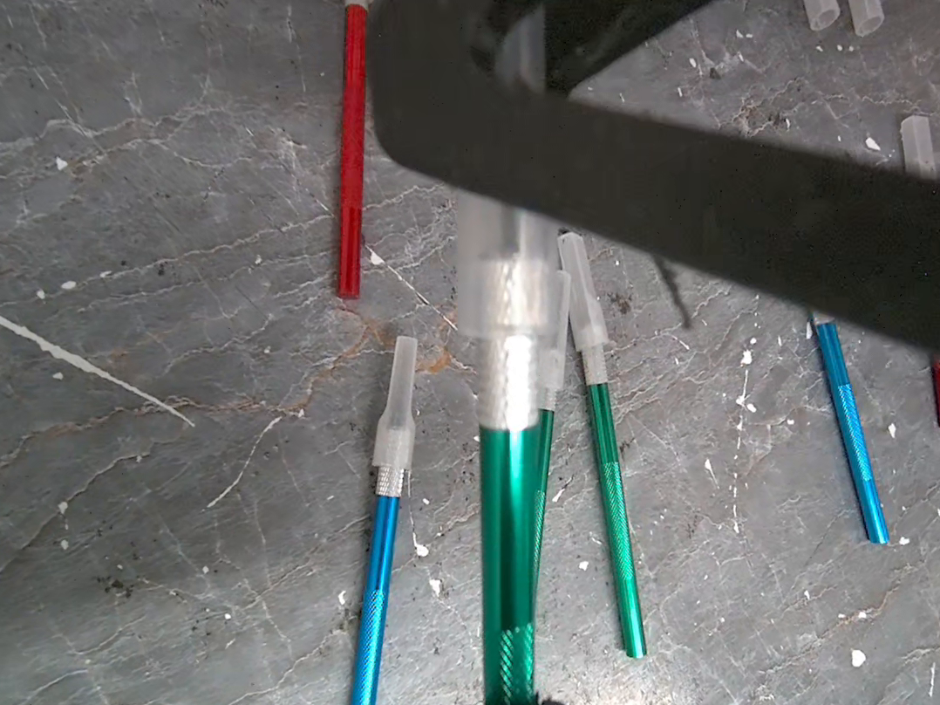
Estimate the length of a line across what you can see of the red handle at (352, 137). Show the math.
True size ≈ 9.5 cm
Endpoints: (349, 298), (356, 4)
Apparent size = √((356 − 349)² + (298 − 4)²) = 294 px
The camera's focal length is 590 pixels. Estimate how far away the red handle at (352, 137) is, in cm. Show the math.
Distance = focal length × true size / apparent size = 590 × 9.5 / 294 = 19.1 cm
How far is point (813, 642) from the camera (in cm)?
24.6
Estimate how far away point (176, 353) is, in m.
0.178
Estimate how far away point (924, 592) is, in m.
0.270
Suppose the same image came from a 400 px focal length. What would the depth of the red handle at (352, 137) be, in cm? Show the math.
Distance = focal length × true size / apparent size = 400 × 9.5 / 294 = 12.9 cm
